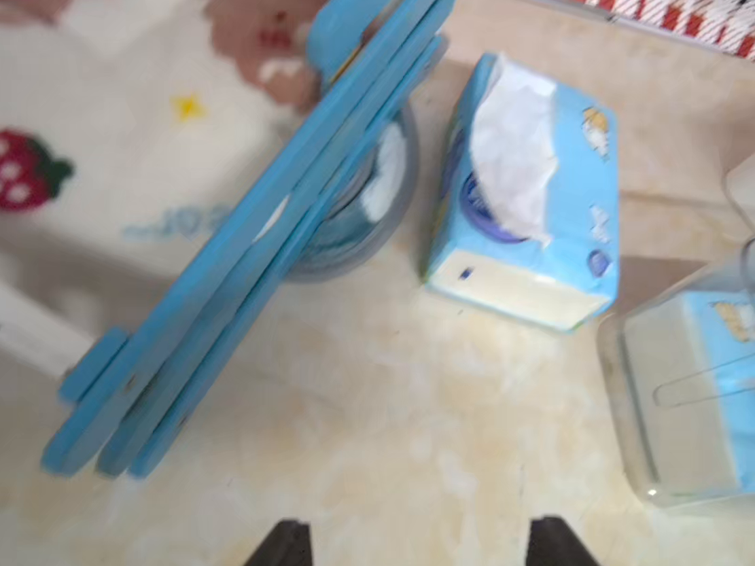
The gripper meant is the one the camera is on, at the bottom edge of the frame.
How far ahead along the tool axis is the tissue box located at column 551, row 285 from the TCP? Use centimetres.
14.9cm more.

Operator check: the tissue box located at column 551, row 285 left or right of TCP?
Right, that's it.

